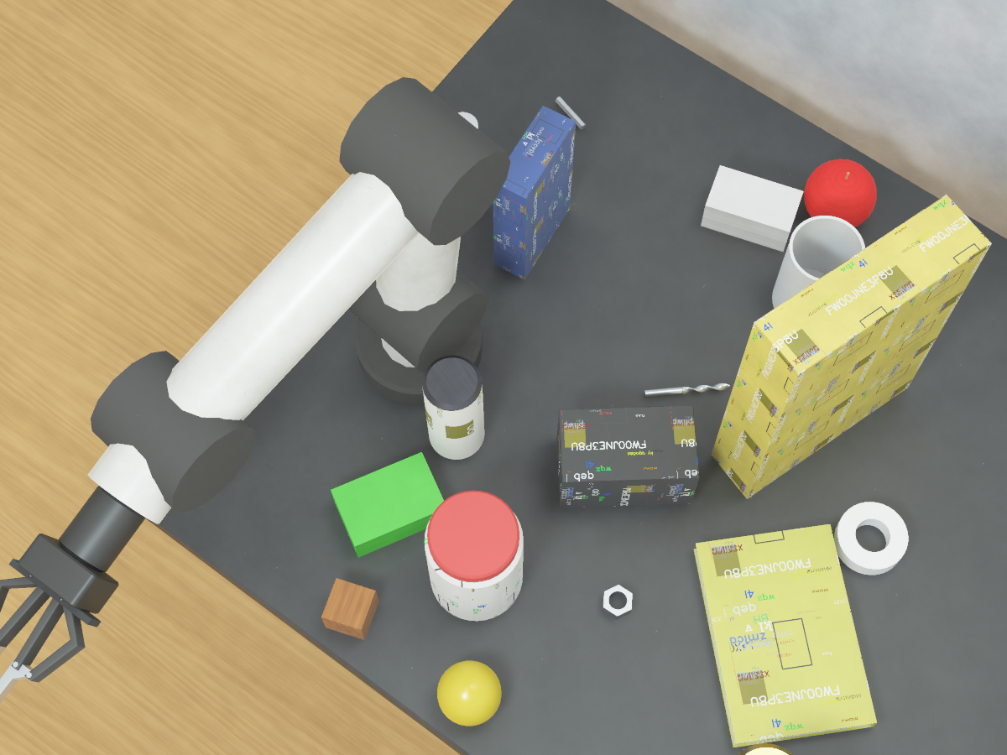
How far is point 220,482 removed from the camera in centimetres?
137.2

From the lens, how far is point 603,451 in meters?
1.46

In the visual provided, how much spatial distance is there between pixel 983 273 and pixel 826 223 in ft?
0.66

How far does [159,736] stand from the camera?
7.026 ft

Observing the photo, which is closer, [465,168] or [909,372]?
[465,168]

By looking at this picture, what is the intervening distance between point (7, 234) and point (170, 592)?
0.63 meters

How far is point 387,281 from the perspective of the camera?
55.36 inches

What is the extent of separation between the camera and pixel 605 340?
1585mm

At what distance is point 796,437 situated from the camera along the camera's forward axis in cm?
143.0

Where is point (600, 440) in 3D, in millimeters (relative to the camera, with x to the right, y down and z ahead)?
(88, 57, 1464)

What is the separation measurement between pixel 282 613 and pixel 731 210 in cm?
58.3

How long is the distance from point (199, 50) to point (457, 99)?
1.00 m

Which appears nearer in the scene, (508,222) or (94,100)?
(508,222)

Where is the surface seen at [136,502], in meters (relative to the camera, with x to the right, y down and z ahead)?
(-0.299, 0.102, 1.317)

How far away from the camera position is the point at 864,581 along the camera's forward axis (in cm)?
148.8

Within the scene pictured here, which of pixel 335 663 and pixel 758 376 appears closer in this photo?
pixel 758 376

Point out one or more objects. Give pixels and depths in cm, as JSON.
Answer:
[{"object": "block", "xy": [350, 608], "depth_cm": 144.2}, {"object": "book", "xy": [783, 636], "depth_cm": 144.9}]

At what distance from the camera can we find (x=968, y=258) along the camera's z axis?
1.28 m
